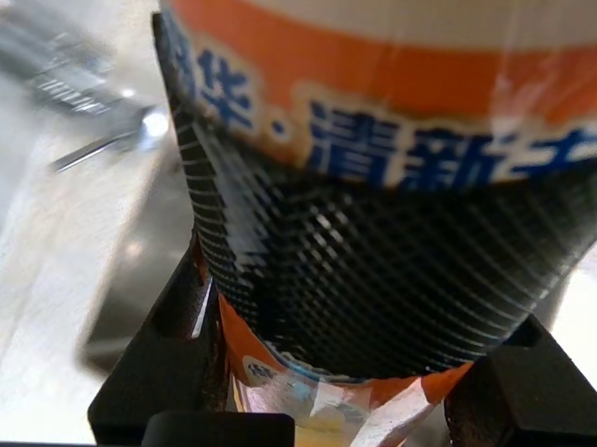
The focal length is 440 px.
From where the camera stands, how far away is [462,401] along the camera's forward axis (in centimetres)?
9.1

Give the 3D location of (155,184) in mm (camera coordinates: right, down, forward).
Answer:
(-150, -41, 456)

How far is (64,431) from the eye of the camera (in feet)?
1.443

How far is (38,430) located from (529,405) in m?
0.522

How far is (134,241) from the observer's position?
44.8 cm

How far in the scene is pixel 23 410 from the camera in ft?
1.466

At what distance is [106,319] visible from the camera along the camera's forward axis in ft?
1.448

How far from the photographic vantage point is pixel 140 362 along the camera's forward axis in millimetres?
82

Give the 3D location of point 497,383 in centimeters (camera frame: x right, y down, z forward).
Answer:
(3.7, 3.0, 8.0)

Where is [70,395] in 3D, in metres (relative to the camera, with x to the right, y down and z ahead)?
(-0.237, 0.179, 0.441)

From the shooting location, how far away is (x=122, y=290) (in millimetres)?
451

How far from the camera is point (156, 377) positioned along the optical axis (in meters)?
0.080

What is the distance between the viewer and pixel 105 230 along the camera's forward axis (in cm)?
47.6
